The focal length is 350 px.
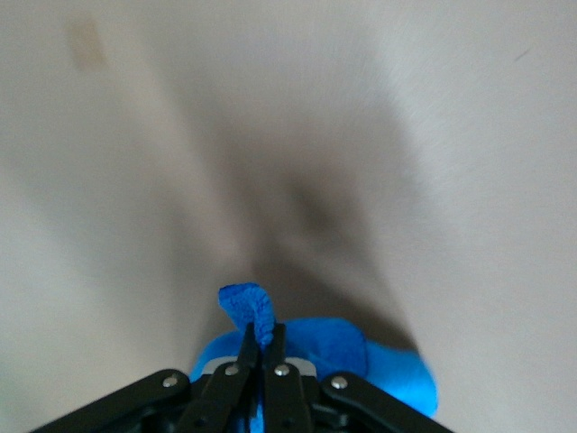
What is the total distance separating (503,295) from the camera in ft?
0.739

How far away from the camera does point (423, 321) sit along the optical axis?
0.782ft

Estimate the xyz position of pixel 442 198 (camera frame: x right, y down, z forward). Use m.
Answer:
(0.093, -0.012, 0.214)

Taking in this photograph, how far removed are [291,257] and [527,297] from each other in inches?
6.11

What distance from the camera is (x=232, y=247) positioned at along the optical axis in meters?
0.245

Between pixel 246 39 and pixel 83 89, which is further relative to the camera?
pixel 83 89

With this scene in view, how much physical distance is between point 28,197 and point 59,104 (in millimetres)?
76

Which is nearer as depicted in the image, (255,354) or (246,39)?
(255,354)

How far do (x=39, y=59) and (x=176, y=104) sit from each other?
0.321 ft

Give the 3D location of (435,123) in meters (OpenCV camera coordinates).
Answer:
(0.084, -0.055, 0.203)

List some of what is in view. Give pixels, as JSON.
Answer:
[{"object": "towel", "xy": [311, 356]}]

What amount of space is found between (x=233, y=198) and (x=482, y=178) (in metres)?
0.156

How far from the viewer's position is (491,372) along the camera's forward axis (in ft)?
0.792

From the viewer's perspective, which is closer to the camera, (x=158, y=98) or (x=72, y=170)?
(x=158, y=98)

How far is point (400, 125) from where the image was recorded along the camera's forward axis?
206mm

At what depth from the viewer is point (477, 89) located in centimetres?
19.5

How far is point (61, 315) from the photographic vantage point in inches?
11.17

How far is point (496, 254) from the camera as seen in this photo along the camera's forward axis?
0.718 ft
